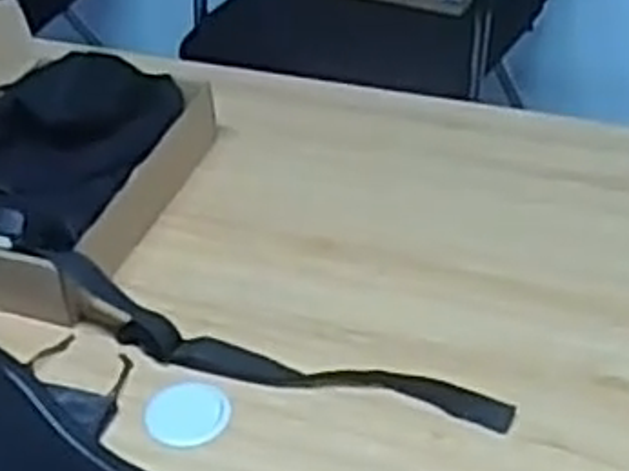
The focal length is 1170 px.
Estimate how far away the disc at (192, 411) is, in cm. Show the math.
Opposite edges: (143, 414), (231, 414)
True size ~ 7.1 cm
Size in the image = 231 - 143 = 88 px
Distance from the camera = focal length * true size / size in the image = 1170 * 7.1 / 88 = 94.4 cm
